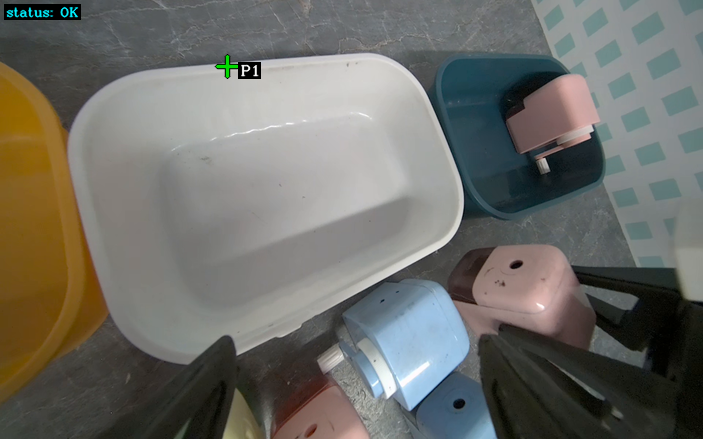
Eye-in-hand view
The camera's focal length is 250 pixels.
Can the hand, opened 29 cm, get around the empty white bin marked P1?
Yes.
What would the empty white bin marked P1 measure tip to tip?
Approx. 24.4 cm.
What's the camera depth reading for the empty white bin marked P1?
Approx. 16.2 cm.
